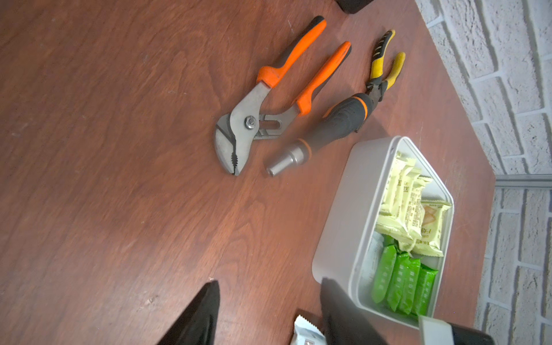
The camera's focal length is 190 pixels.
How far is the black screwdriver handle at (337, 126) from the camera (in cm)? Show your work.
Actual size ~ 3.2 cm
Endpoints: (328, 111), (344, 137)
Size in the image = sqrt((344 - 328)**2 + (137 - 111)**2) = 31 px
Depth = focal length * actual size / size in the image = 190 * 3.2 / 31 = 19.6 cm
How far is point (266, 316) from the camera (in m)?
0.20
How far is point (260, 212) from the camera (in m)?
0.19
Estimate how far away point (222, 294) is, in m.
0.17
